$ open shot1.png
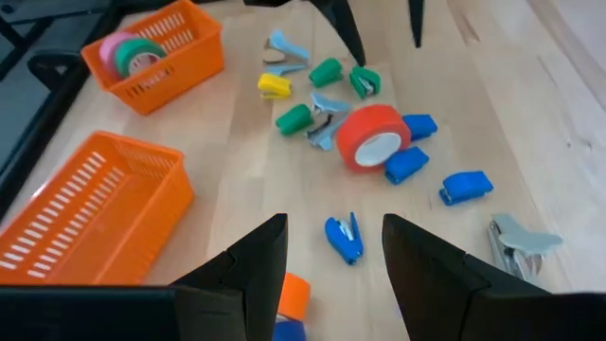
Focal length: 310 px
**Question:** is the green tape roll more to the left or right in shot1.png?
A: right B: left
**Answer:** B

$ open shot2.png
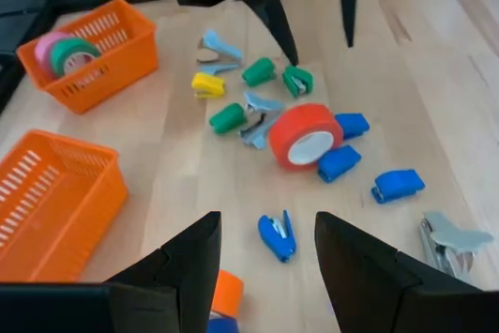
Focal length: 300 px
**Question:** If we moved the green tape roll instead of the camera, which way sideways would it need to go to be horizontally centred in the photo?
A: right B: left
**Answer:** A

